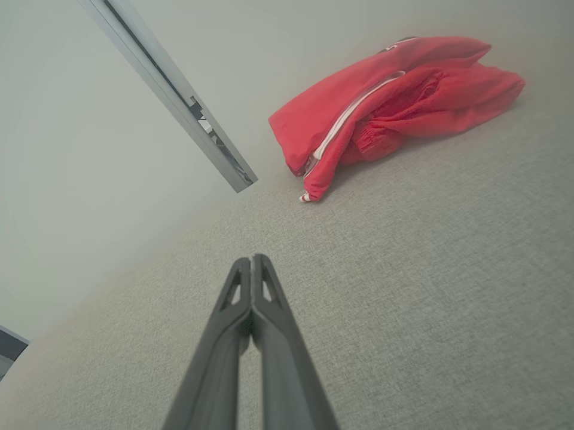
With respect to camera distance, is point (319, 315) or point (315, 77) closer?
point (319, 315)

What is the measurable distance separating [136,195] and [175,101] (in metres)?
0.260

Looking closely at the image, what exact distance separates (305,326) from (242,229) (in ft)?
0.583

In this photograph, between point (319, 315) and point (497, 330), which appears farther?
point (319, 315)

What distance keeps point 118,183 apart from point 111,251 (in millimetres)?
218

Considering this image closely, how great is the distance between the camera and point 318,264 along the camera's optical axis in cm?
24.8

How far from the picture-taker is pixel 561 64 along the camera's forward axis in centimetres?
28.7

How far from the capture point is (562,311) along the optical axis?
0.149 metres

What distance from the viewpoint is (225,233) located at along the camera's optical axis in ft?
1.260

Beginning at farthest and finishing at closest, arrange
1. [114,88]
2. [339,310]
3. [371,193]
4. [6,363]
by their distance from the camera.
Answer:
[6,363]
[114,88]
[371,193]
[339,310]

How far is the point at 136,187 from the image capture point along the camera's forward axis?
2.393ft

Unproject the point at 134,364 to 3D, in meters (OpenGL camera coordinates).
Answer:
(-0.162, -0.159, -0.284)

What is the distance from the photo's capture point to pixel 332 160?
29.9 cm

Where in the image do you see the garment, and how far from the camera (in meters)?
(392,90), 0.286 meters

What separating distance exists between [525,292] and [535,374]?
42 millimetres

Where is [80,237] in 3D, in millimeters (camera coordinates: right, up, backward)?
(-577, -60, -756)

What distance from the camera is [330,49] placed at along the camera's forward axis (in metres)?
0.671

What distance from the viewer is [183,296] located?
32.6cm
